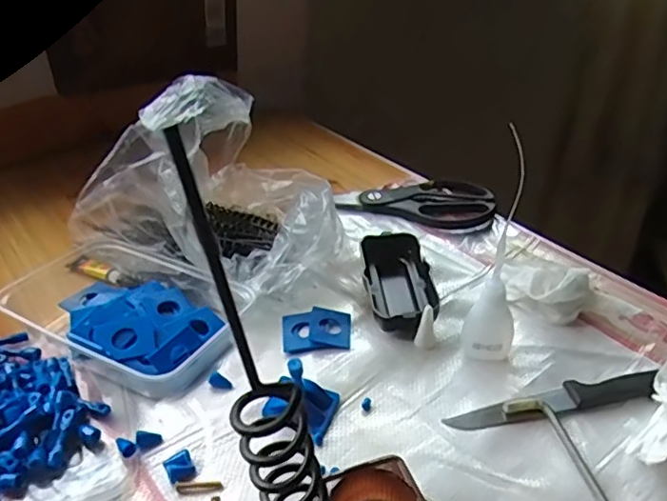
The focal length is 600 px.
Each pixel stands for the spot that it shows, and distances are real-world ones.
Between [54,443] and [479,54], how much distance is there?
139.2cm

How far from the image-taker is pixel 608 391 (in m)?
0.406

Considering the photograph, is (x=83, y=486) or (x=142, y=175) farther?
(x=142, y=175)

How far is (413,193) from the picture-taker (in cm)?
62.4

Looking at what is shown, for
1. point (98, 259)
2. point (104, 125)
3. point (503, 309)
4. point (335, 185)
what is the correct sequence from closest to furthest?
point (503, 309) < point (98, 259) < point (335, 185) < point (104, 125)

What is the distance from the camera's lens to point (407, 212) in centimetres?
59.7

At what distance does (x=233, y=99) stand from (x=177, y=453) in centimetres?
31.0

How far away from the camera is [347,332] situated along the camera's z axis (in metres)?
0.465

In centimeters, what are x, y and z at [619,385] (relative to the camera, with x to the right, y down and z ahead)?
(19.5, 9.2, 41.1)

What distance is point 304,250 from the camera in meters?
0.491

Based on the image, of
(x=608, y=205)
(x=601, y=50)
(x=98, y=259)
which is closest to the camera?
(x=98, y=259)

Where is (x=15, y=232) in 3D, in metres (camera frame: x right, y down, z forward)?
(-0.319, -0.018, 0.606)

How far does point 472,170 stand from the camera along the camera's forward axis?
1744mm

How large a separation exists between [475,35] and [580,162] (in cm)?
50.9

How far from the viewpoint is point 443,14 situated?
1432mm

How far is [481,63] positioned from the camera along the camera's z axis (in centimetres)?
151.6

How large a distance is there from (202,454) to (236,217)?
0.847ft

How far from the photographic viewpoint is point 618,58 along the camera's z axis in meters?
1.468

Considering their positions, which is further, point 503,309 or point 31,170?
point 31,170

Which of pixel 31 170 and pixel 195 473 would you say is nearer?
pixel 195 473

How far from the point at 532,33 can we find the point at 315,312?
3.920 feet

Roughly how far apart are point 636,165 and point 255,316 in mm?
1495

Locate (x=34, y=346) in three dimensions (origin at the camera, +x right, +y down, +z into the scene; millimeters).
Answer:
(-224, 72, 451)
